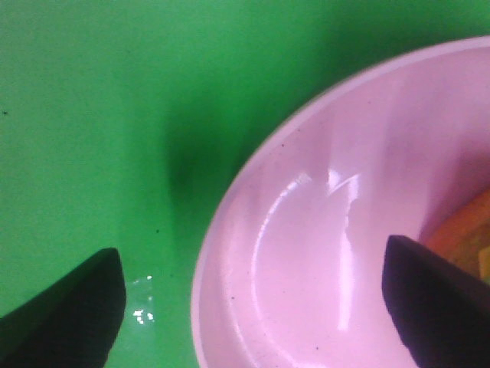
Input: With respect to the gripper, is the round pink glossy plate seen at (307,254) located on the left or on the right?
(A) right
(B) left
Output: (A) right
Input: Estimate the distance from the fingertips to the burger seen at (465,231).
(A) 2.2 inches
(B) 3.5 inches
Output: (B) 3.5 inches
Input: Are the gripper and the green cloth seen at (92,116) aligned to within 1 inch?
(A) Yes
(B) No
Output: (B) No
Input: how far is the green cloth seen at (92,116) in front of gripper along the direction its pointing
(A) 0.8 inches
(B) 1.2 inches
Output: (B) 1.2 inches
Input: Guess how far the round pink glossy plate seen at (307,254) is from the lens.
(A) 6.0 inches
(B) 10.8 inches
Output: (A) 6.0 inches
